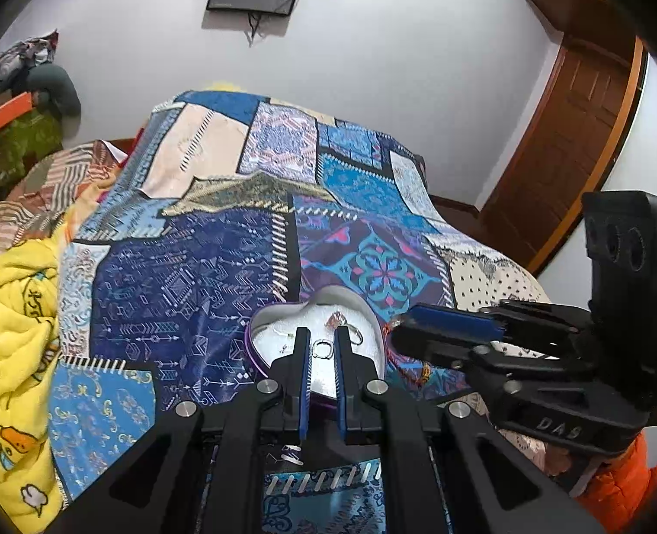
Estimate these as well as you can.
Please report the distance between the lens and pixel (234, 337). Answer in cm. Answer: About 18.1 centimetres.
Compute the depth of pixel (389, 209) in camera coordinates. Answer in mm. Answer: About 553 millimetres.
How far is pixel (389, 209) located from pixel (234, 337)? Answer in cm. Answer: About 45.7 centimetres.
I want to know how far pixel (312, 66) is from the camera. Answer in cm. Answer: About 106.5 centimetres.
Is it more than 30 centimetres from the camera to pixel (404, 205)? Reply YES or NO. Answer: YES.
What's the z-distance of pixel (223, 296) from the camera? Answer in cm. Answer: About 19.9 centimetres.
